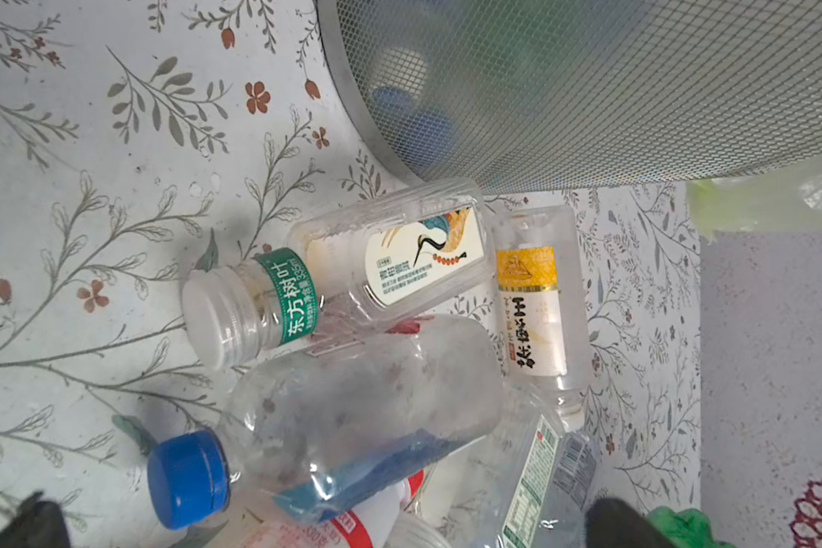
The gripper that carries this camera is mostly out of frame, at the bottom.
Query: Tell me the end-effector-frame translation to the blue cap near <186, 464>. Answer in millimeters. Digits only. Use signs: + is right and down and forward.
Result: -54, 83, 86
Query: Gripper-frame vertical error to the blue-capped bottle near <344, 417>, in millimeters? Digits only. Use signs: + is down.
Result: 86
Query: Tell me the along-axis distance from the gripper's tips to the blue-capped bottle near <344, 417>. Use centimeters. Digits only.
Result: 11.0
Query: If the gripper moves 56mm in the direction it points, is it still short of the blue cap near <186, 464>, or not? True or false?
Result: true
